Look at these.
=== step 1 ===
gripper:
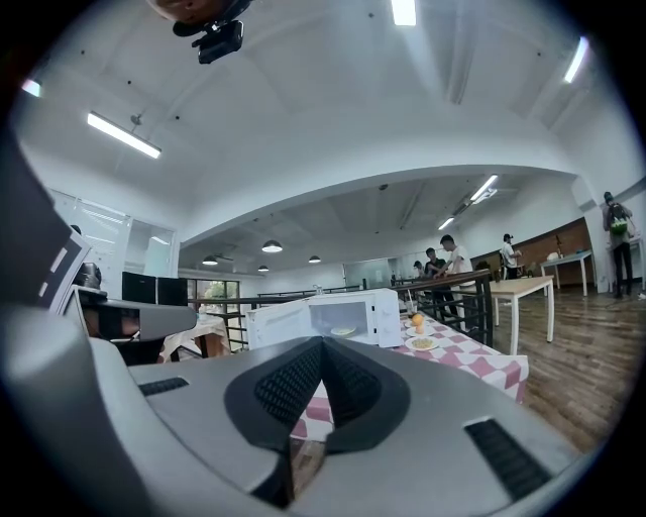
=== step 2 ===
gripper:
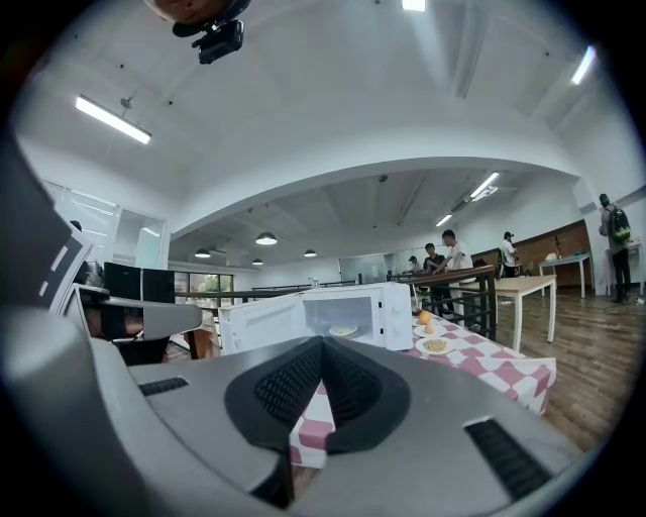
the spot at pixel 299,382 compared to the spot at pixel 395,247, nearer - The spot at pixel 299,382
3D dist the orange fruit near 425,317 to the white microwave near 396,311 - 0.36m
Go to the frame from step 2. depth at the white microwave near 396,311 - 0.49m
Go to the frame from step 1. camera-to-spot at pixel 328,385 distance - 0.09m
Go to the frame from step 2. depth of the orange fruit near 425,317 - 0.68m
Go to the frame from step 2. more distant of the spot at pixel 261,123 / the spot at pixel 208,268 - The spot at pixel 208,268
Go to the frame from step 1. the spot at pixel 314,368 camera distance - 0.09m
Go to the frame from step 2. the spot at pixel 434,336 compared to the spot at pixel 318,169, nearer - The spot at pixel 434,336
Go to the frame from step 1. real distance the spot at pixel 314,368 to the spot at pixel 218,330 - 1.79m
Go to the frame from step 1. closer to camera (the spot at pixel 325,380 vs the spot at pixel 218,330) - The spot at pixel 325,380
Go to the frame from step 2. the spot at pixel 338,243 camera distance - 4.60m
